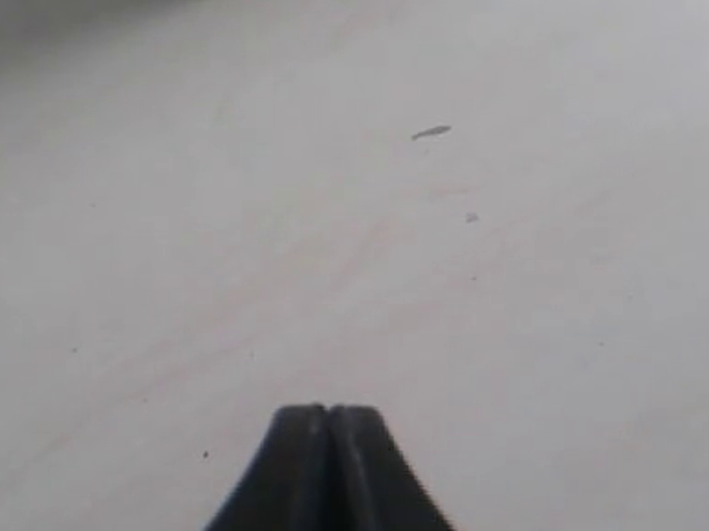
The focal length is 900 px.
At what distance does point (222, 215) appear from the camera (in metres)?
0.289

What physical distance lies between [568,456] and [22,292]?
18.4cm

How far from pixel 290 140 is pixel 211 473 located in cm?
10.9

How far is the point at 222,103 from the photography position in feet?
0.955

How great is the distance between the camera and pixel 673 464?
313 millimetres

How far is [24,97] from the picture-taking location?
27.9 centimetres

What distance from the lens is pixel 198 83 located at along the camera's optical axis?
0.952ft

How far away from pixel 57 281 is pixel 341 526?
0.206 metres

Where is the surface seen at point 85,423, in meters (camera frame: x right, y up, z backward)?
(-0.082, -0.048, -0.276)

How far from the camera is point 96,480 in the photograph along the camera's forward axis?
0.275 meters

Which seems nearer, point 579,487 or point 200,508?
point 200,508

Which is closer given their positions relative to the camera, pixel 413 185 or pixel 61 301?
pixel 61 301

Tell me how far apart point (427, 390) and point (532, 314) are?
45 millimetres

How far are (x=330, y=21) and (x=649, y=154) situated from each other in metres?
0.121

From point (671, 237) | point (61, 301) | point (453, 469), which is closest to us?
point (61, 301)

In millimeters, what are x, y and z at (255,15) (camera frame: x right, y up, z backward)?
(-33, 83, -295)

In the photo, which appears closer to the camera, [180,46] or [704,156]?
[180,46]

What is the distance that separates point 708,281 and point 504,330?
0.251 ft

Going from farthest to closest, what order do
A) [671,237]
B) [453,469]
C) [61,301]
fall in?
[671,237], [453,469], [61,301]

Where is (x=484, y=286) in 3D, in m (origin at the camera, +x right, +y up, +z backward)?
(0.044, -0.007, -0.304)

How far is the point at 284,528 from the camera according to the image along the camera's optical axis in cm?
8.6

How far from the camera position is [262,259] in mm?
290

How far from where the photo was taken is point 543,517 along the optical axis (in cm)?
30.2
